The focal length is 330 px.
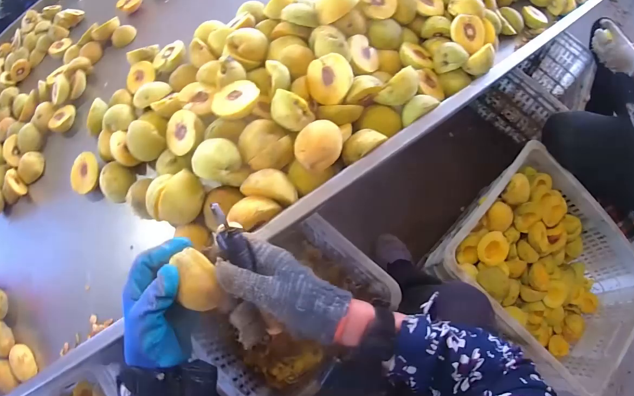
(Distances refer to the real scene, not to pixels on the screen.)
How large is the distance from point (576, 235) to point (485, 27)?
0.519 m

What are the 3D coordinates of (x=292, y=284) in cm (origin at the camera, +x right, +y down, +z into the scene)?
(-2.2, 7.6, 28.4)

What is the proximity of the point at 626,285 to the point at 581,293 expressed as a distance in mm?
143

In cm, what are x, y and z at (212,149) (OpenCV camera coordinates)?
(-12.9, -5.8, 39.3)

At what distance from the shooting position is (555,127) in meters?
0.578

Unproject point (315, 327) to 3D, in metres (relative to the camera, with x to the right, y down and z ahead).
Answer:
(-0.002, 0.115, 0.281)

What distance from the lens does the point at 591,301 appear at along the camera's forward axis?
659 millimetres

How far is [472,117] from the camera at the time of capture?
0.937 meters

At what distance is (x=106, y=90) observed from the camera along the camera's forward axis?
0.551 m

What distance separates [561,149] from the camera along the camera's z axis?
601 millimetres

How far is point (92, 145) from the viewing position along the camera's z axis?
49.5cm

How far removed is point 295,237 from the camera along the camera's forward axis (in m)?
0.811

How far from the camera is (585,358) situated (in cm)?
55.3

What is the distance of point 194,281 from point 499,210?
1.887 ft

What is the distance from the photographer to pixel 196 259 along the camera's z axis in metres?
0.278
